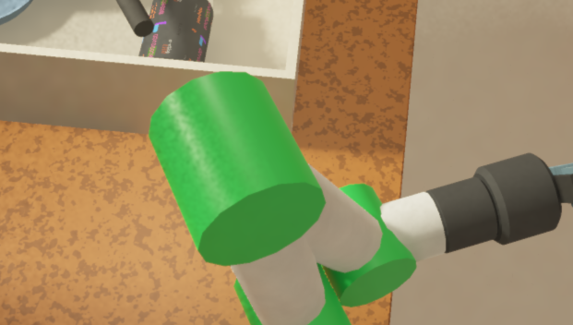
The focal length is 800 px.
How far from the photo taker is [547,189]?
26.33 inches

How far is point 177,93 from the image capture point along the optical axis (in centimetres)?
42.8

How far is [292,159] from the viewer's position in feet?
1.344

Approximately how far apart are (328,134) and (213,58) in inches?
6.94

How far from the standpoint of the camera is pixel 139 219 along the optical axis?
0.850 metres

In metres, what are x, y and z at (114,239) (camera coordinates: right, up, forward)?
(-0.179, -0.080, 0.835)

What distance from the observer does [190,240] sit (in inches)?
32.96

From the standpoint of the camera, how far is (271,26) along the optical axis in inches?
39.86

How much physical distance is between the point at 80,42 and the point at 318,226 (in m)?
0.580

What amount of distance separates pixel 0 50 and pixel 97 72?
0.323ft

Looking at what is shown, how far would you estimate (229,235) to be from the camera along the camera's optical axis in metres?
0.413

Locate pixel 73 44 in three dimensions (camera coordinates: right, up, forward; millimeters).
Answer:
(-261, 144, 982)

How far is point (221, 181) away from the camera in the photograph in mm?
397

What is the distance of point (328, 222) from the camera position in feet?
1.708

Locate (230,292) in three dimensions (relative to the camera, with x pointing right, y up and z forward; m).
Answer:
(-0.057, -0.131, 0.805)
